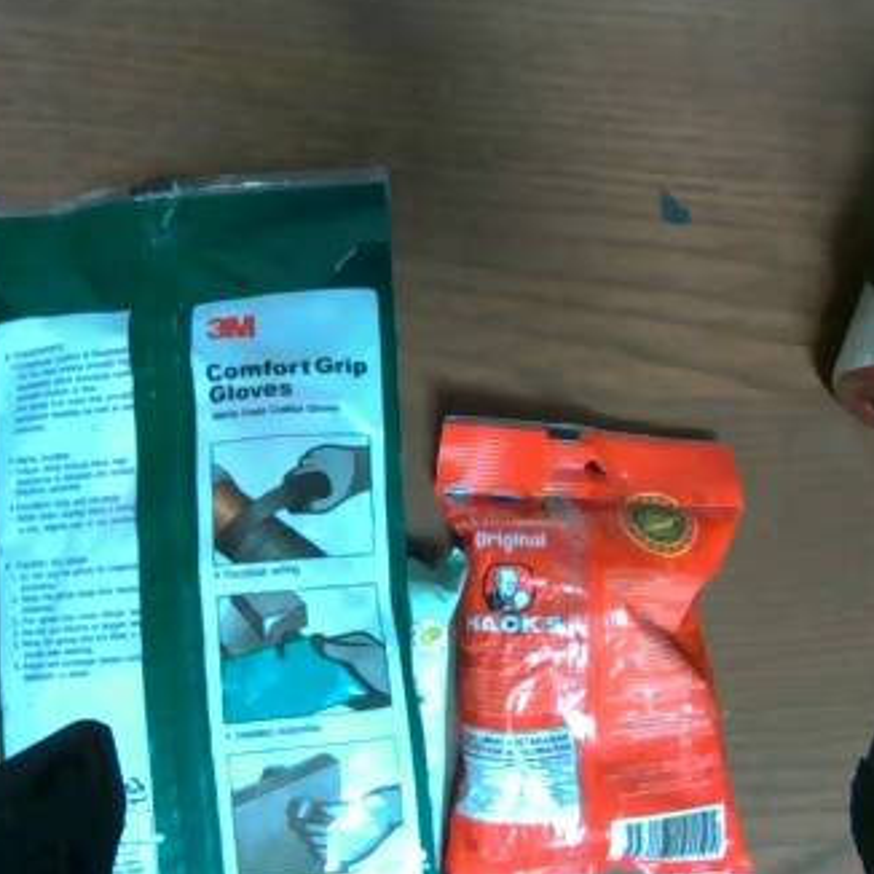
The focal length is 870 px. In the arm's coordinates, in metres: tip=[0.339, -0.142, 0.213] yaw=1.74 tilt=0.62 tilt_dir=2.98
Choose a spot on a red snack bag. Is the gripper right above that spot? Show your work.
Red snack bag: pixel (593, 516)
Spot straight below the gripper: (348, 644)
Error right in the picture ~ 0.083 m
Error up in the picture ~ 0.042 m
Picture right, in the arm's axes = (cos(yaw), sin(yaw)) = (cos(1.74), sin(1.74)) = (-0.168, 0.986)
Picture up, in the arm's axes = (-sin(yaw), cos(yaw)) = (-0.986, -0.168)
Move = error right * picture right + error up * picture up = 0.083 * (-0.168, 0.986) + 0.042 * (-0.986, -0.168) = (-0.055, 0.075) m
Target = tip + move = (0.339, -0.142) + (-0.055, 0.075) = (0.284, -0.067) m
Distance to move = sqrt((-0.055)**2 + 0.075**2) = 0.093 m
Lined up (within 0.02 m)? 0.093 >= 0.02, so no
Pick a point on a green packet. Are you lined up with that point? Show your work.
Green packet: pixel (189, 301)
Spot straight below the gripper: (348, 644)
Error right in the picture ~ -0.053 m
Error up in the picture ~ 0.109 m
Picture right, in the arm's axes = (cos(yaw), sin(yaw)) = (cos(1.74), sin(1.74)) = (-0.168, 0.986)
Picture up, in the arm's axes = (-sin(yaw), cos(yaw)) = (-0.986, -0.168)
Move = error right * picture right + error up * picture up = -0.053 * (-0.168, 0.986) + 0.109 * (-0.986, -0.168) = (-0.099, -0.071) m
Target = tip + move = (0.339, -0.142) + (-0.099, -0.071) = (0.240, -0.213) m
Distance to move = sqrt((-0.099)**2 + (-0.071)**2) = 0.122 m
Lined up (within 0.02 m)? 0.122 >= 0.02, so no
